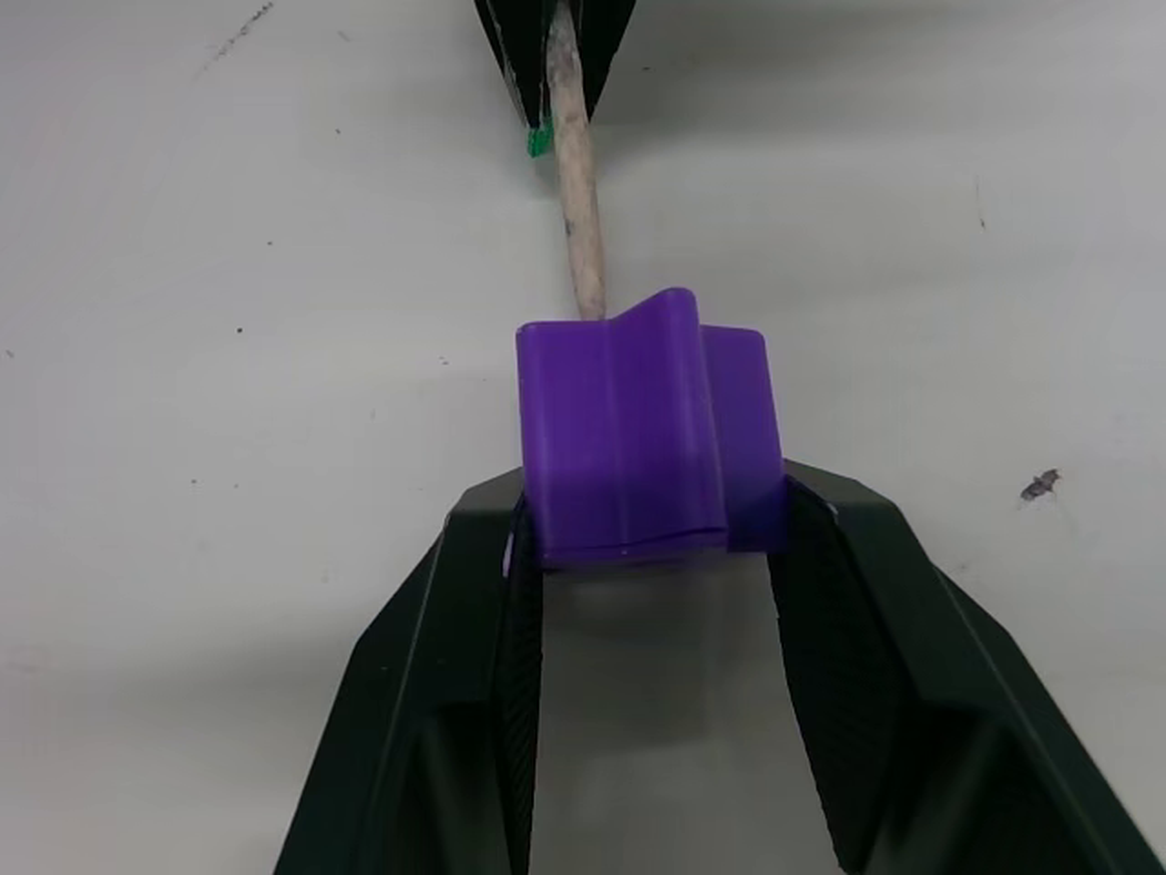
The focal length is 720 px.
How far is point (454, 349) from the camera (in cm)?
11.0
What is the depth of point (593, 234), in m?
0.104
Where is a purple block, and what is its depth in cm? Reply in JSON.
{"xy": [649, 423], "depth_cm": 7.9}
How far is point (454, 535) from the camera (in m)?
0.075
